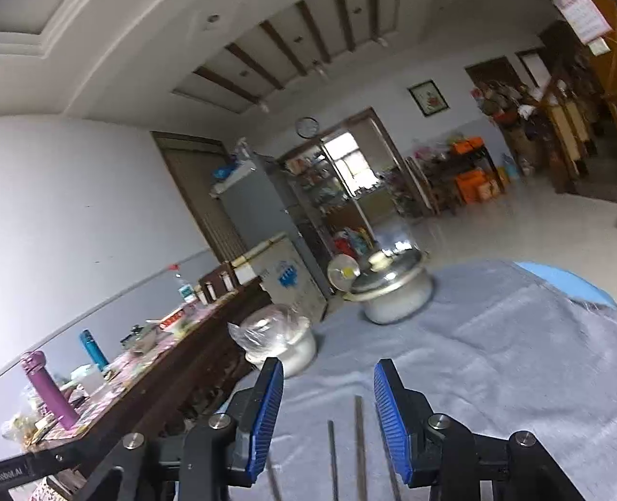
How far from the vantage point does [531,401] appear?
235 mm

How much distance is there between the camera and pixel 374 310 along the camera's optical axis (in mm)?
639

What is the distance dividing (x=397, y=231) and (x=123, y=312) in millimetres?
3955

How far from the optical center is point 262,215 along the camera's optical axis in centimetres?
318.4

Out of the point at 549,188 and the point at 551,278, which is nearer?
the point at 551,278

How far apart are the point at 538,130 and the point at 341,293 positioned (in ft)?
8.83

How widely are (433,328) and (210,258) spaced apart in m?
2.46

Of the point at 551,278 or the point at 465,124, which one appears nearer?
the point at 551,278

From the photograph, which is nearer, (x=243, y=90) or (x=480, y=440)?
(x=480, y=440)

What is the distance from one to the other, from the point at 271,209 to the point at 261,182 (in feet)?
1.03

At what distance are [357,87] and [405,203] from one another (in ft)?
6.99

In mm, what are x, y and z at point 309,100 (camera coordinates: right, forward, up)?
(-7, 4453, 2491)

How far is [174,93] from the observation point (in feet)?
8.03

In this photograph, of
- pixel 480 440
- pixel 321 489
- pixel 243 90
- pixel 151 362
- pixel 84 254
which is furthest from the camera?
pixel 243 90

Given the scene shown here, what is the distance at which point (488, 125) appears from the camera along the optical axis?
151.61 inches

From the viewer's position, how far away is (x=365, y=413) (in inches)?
15.58

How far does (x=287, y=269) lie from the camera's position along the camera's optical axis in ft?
8.16

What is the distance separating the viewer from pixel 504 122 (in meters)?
3.70

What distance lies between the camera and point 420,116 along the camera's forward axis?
4.15m

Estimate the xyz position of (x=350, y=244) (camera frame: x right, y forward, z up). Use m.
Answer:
(0.626, 4.416, 0.093)

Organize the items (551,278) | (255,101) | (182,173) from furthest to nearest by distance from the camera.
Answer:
(255,101)
(182,173)
(551,278)

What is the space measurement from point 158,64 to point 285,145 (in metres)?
3.00

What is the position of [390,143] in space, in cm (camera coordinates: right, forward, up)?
(127.8, 439.2, 174.0)
